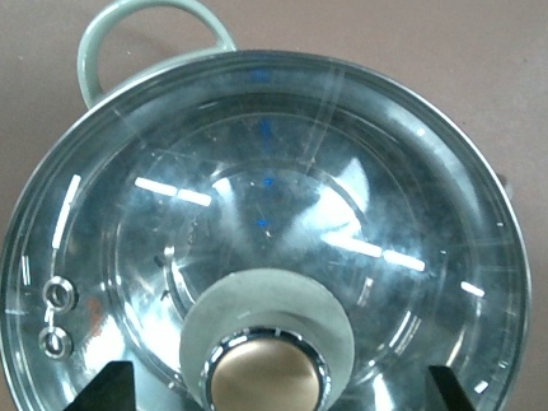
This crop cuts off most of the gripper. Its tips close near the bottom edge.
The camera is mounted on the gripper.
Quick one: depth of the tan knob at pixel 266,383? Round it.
16 centimeters
